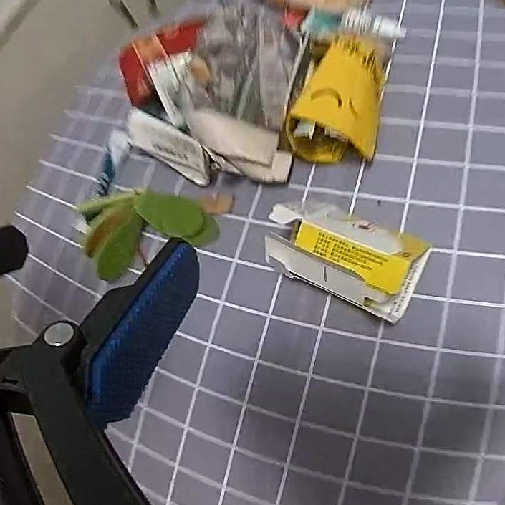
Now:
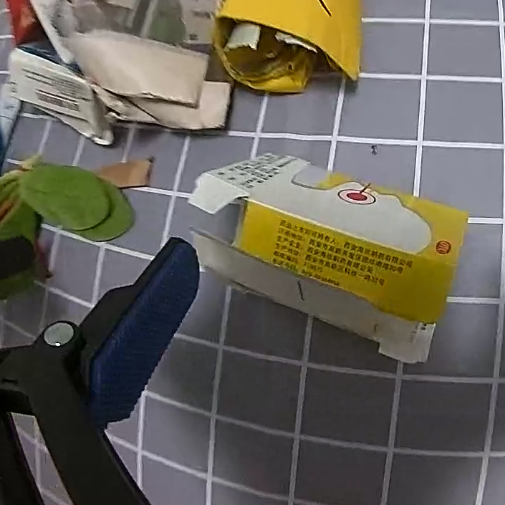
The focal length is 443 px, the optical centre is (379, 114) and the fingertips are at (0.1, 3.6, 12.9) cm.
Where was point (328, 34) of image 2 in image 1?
[356, 130]
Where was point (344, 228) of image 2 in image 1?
[353, 240]
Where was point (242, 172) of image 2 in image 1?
[298, 207]
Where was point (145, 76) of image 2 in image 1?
[239, 144]
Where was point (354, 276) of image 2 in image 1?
[356, 265]
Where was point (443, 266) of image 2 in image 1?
[404, 263]
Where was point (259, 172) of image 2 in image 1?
[307, 209]
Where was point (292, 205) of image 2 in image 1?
[326, 226]
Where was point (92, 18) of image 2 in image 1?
[203, 101]
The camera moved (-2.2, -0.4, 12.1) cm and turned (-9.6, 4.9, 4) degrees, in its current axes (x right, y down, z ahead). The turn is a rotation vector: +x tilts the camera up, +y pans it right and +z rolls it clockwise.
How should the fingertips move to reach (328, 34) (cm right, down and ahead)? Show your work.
Same point in image 1: (356, 130)
Lens distortion: too large to triangulate
Estimated depth: about 18.4 cm
Right of the camera = (x - centre x) * depth / focal length = (328 - 379) * 18.4 / 443 = -2.1 cm
Down from the camera = (y - centre y) * depth / focal length = (34 - 114) * 18.4 / 443 = -3.3 cm
Offset = (right, down, depth) - fingertips = (-2.1, -3.3, 18.4) - (0.1, 3.6, 12.9) = (-2.2, -6.9, 5.5) cm
Would the fingertips close on that exact spot? no
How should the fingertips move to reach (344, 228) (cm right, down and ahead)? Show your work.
Same point in image 1: (353, 240)
Lens distortion: too large to triangulate
Estimated depth: about 13.8 cm
Right of the camera = (x - centre x) * depth / focal length = (344 - 379) * 13.8 / 443 = -1.1 cm
Down from the camera = (y - centre y) * depth / focal length = (228 - 114) * 13.8 / 443 = 3.6 cm
Offset = (right, down, depth) - fingertips = (-1.1, 3.6, 13.8) - (0.1, 3.6, 12.9) = (-1.2, 0.0, 0.9) cm
Would the fingertips close on that exact spot? maybe
